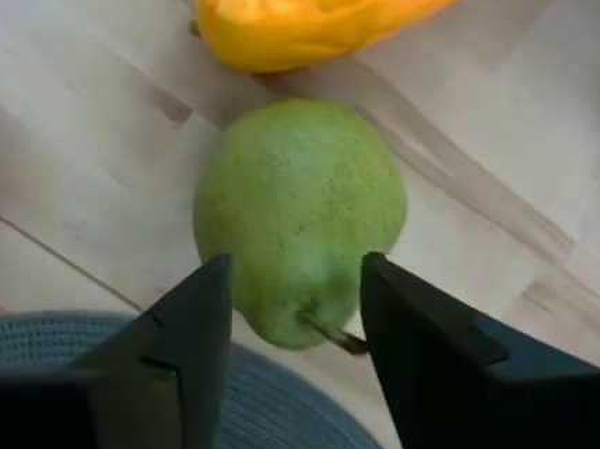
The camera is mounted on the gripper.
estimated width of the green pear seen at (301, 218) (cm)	6.6
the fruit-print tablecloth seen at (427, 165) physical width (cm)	no fruit-print tablecloth in view
